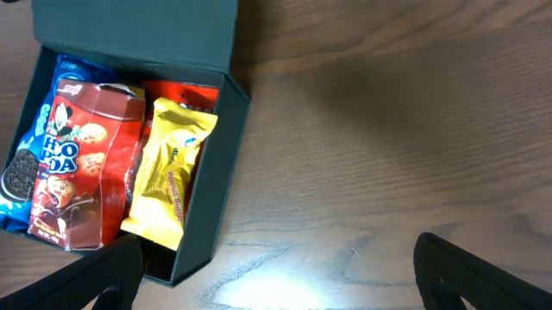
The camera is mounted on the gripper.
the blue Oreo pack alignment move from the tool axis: Left 18.5 cm and up 3.5 cm.
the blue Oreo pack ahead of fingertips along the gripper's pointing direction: 19.7 cm.
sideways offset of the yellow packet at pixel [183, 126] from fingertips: Left 7.5 cm.
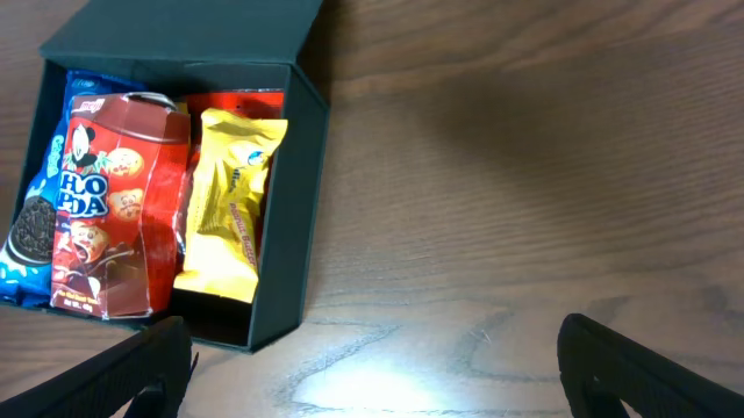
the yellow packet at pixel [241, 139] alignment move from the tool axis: Left 8.0 cm and up 1.2 cm.
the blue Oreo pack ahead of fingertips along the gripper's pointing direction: 13.9 cm.
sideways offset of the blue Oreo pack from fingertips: Left 22.3 cm.
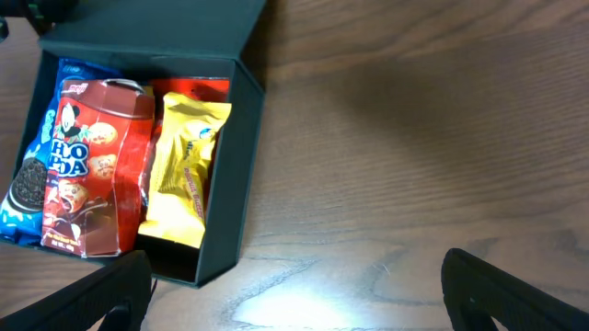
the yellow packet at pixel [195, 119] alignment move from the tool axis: Left 7.6 cm and up 0.7 cm.
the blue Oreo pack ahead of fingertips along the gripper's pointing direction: 13.4 cm.
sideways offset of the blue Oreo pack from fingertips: Left 22.6 cm.
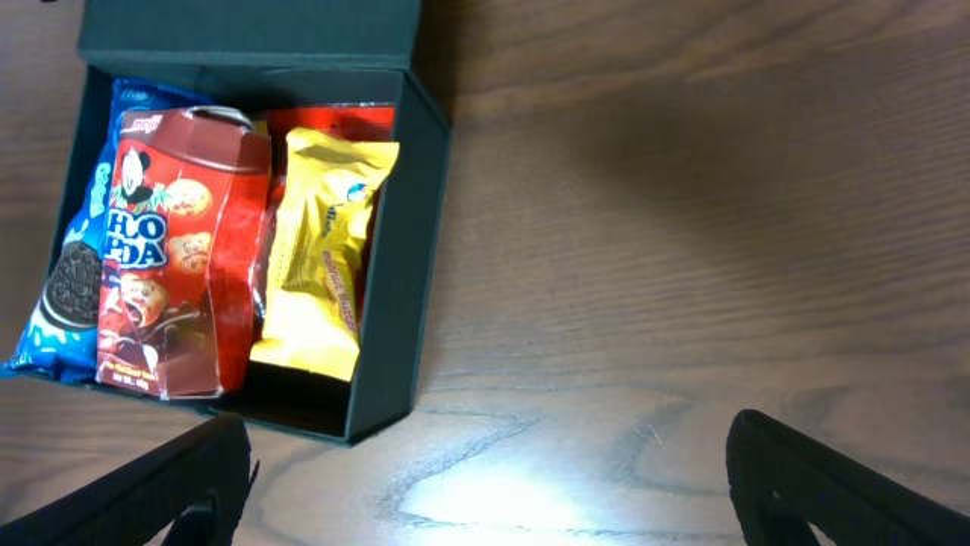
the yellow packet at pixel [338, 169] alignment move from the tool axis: Left 6.9 cm and up 1.8 cm.
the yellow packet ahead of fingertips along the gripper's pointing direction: 16.2 cm.
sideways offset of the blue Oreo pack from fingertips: Left 22.3 cm.
